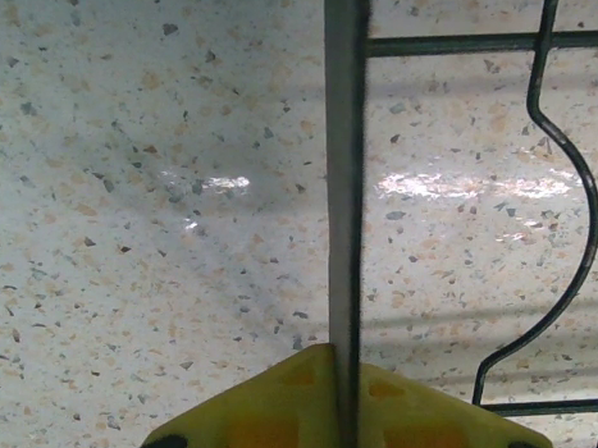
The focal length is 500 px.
Checking: how far is the spot at <564, 74> from my camera right now (millimeters)? A rough figure will do. Reply in plain English.
104mm from the camera.

Which is farther away in this picture, the spot at <397, 90> or the spot at <380, 296>? Reply in plain English.
It's the spot at <380, 296>.

What's the camera depth reading for the spot at <129, 182> (millimeters)? A rough figure will do. Reply in plain English.
Around 117mm.

Let me know the depth of the spot at <488, 156>. Report lengths in millimeters. A rough figure will do. Reply in plain English.
The camera is 114mm from the spot at <488, 156>.

The spot at <416, 108> is how far from the camera (millimeters)? A rough figure will do. Reply in plain English.
About 108mm from the camera.

what is distance of the spot at <24, 41> to the camera
Report lengths in millimeters. A rough figure will do. Reply in plain English.
Close to 101mm.

